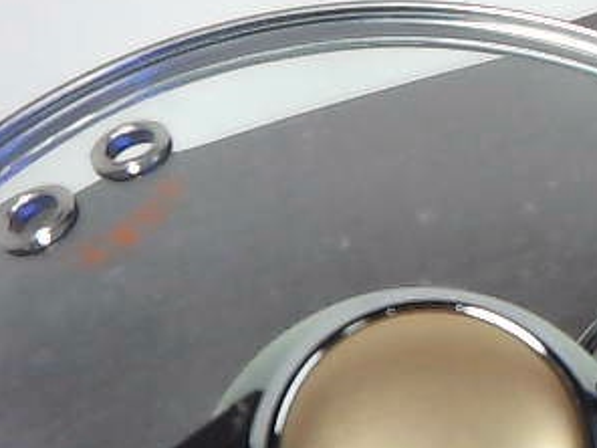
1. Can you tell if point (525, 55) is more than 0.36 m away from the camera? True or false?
false
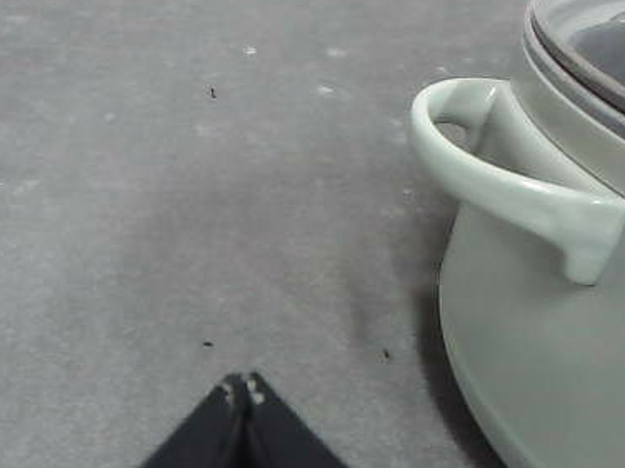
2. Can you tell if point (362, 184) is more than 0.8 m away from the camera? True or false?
false
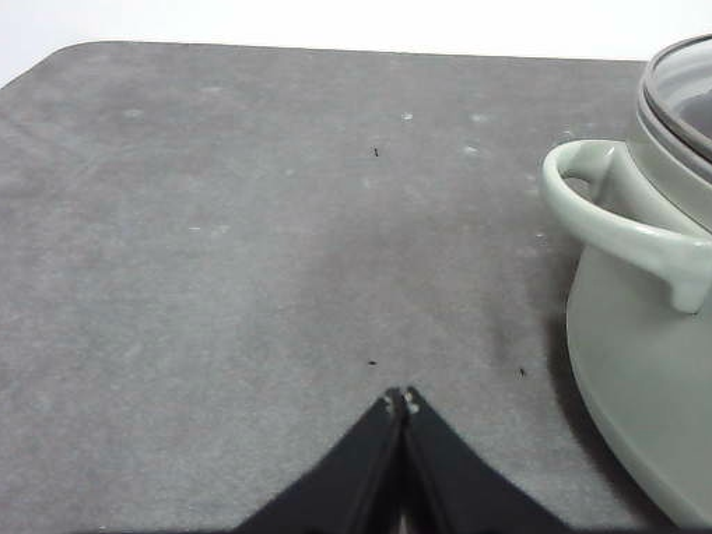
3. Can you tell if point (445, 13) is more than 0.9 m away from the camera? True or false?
false
